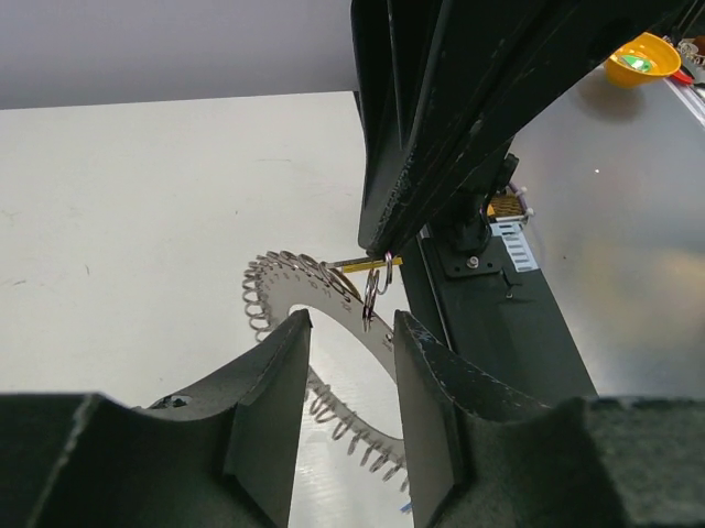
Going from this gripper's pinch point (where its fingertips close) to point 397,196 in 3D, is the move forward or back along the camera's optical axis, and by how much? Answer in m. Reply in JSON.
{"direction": "back", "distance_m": 0.028}

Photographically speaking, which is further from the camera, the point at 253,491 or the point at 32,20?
the point at 32,20

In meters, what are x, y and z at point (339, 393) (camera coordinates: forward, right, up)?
(0.424, -0.015, -0.120)

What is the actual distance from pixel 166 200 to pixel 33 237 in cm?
15.1

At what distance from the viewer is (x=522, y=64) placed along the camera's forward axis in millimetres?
94

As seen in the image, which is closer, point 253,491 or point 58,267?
point 253,491

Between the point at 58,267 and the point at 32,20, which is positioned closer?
the point at 58,267

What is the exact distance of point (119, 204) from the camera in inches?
20.63

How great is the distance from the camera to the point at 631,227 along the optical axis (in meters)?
0.558

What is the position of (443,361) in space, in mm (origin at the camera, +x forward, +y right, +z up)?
(98, 20, -21)

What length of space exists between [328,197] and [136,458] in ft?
1.722

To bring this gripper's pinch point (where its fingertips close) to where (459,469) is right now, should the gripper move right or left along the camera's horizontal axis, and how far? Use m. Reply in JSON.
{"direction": "right", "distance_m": 0.016}

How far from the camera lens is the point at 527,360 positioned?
1.475 ft

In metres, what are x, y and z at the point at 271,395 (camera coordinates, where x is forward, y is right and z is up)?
(0.085, -0.016, -0.024)

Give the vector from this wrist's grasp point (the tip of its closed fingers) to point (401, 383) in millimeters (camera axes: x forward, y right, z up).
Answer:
(-24, 15, -15)

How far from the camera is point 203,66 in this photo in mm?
648

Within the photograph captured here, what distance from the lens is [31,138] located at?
0.569 m

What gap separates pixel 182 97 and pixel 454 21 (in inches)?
27.55

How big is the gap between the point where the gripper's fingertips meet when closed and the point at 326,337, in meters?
0.311

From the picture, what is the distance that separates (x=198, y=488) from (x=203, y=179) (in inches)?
21.55

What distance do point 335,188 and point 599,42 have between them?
0.480m

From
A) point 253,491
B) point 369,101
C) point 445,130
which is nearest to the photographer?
point 253,491

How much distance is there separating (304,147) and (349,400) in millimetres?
350

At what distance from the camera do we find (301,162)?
58.1cm

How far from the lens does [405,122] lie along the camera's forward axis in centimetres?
11.9

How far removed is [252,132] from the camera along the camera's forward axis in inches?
23.79

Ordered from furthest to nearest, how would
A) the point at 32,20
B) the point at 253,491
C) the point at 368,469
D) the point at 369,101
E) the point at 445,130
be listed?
1. the point at 32,20
2. the point at 368,469
3. the point at 369,101
4. the point at 445,130
5. the point at 253,491
